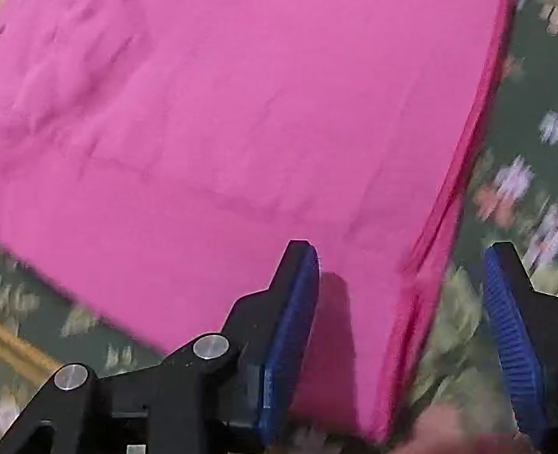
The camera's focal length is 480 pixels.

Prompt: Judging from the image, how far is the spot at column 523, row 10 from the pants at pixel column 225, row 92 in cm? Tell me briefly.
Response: Approximately 13.6 cm.

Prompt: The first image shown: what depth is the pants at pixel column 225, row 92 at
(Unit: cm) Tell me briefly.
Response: Maybe 18.9 cm.

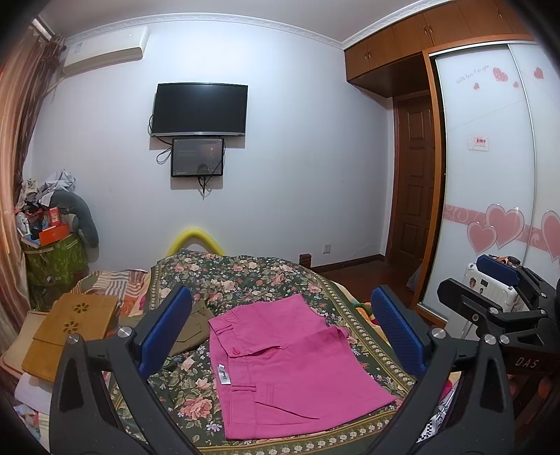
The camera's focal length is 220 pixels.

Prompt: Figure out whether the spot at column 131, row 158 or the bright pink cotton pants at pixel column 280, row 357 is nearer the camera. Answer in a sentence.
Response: The bright pink cotton pants at pixel column 280, row 357 are nearer.

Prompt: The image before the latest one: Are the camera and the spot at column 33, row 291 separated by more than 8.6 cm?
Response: Yep

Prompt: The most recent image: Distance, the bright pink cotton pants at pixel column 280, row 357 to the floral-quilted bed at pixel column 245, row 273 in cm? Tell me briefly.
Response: roughly 50.5 cm

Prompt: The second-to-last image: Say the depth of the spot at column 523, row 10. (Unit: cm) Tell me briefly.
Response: About 17.7 cm.

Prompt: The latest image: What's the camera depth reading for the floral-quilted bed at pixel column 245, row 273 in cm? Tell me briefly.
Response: 89.6 cm, roughly.

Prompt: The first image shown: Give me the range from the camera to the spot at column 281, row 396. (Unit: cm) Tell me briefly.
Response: Approximately 8.4 cm.

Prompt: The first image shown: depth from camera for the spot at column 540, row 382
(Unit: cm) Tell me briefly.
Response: Roughly 6.9 cm from the viewpoint.

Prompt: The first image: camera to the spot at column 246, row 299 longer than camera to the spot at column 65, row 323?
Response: Nope

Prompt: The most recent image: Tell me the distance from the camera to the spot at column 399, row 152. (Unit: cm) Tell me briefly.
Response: It's roughly 208.7 cm from the lens.

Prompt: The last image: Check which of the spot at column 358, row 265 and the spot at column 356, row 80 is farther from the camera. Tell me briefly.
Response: That's the spot at column 358, row 265.

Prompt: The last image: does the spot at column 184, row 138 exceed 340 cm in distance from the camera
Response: Nope

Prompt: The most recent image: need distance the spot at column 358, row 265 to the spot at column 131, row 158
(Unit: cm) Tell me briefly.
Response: Roughly 248.0 cm in a straight line.

